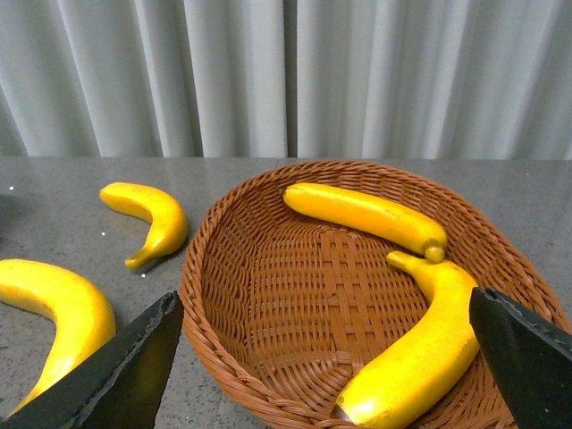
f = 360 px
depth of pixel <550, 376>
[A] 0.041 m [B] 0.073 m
[B]
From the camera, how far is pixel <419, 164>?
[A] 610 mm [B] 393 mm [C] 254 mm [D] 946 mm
[A]
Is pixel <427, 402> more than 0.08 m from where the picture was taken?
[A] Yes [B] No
[A]
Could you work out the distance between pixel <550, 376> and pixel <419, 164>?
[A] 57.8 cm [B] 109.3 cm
[A]
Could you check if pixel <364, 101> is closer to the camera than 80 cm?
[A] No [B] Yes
[B]
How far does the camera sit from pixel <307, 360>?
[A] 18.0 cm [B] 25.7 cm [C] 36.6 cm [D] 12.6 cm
[B]
